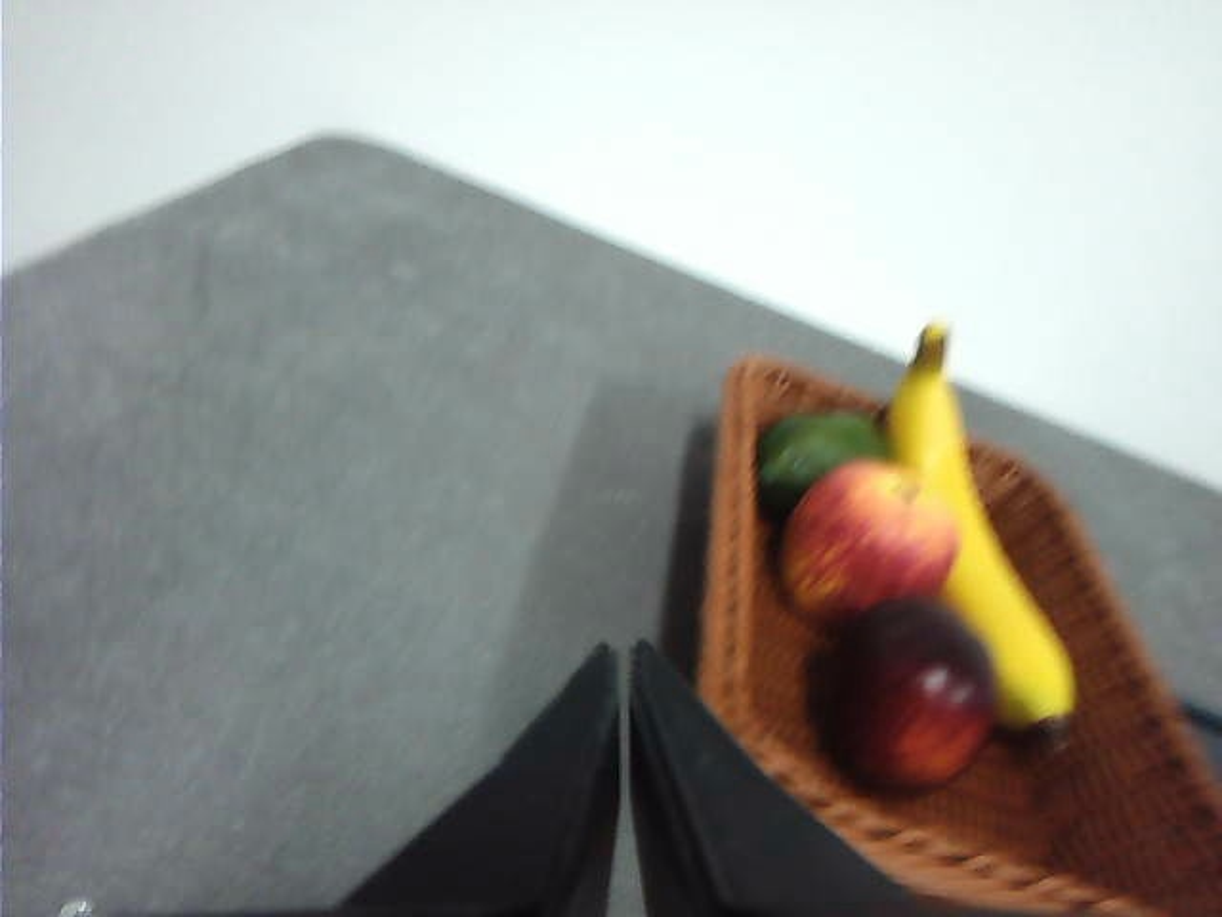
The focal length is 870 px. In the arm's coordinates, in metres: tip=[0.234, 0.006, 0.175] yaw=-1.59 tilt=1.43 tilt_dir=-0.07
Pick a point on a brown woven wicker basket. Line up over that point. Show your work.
Brown woven wicker basket: pixel (1104, 826)
Spot straight below the gripper: below the image
Gap right in the image: about 0.226 m
Gap up in the image: about 0.120 m
Image right, in the arm's axes = (cos(yaw), sin(yaw)) = (cos(-1.59), sin(-1.59)) = (-0.019, -1.000)
Image up, in the arm's axes = (-sin(yaw), cos(yaw)) = (1.000, -0.019)
Move = gap right * image right + gap up * image up = 0.226 * (-0.019, -1.000) + 0.120 * (1.000, -0.019) = (0.116, -0.228) m
Target = tip + move = (0.234, 0.006) + (0.116, -0.228) = (0.350, -0.222) m
Distance to move = sqrt(0.116^2 + (-0.228)^2) = 0.256 m
Lined up already (within 0.02 m)? 0.256 >= 0.02, so no
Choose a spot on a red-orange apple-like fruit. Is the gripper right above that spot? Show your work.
Red-orange apple-like fruit: pixel (867, 539)
Spot straight below the gripper: below the image
Gap right in the image: about 0.131 m
Gap up in the image: about 0.202 m
Image right, in the arm's axes = (cos(yaw), sin(yaw)) = (cos(-1.59), sin(-1.59)) = (-0.019, -1.000)
Image up, in the arm's axes = (-sin(yaw), cos(yaw)) = (1.000, -0.019)
Move = gap right * image right + gap up * image up = 0.131 * (-0.019, -1.000) + 0.202 * (1.000, -0.019) = (0.200, -0.135) m
Target = tip + move = (0.234, 0.006) + (0.200, -0.135) = (0.434, -0.129) m
Distance to move = sqrt(0.200^2 + (-0.135)^2) = 0.241 m
Lined up (within 0.02 m)? 0.241 >= 0.02, so no
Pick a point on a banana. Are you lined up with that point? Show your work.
Banana: pixel (986, 591)
Spot straight below the gripper: below the image
Gap right in the image: about 0.201 m
Gap up in the image: about 0.217 m
Image right, in the arm's axes = (cos(yaw), sin(yaw)) = (cos(-1.59), sin(-1.59)) = (-0.019, -1.000)
Image up, in the arm's axes = (-sin(yaw), cos(yaw)) = (1.000, -0.019)
Move = gap right * image right + gap up * image up = 0.201 * (-0.019, -1.000) + 0.217 * (1.000, -0.019) = (0.213, -0.205) m
Target = tip + move = (0.234, 0.006) + (0.213, -0.205) = (0.447, -0.199) m
Distance to move = sqrt(0.213^2 + (-0.205)^2) = 0.296 m
Lined up (within 0.02 m)? 0.296 >= 0.02, so no
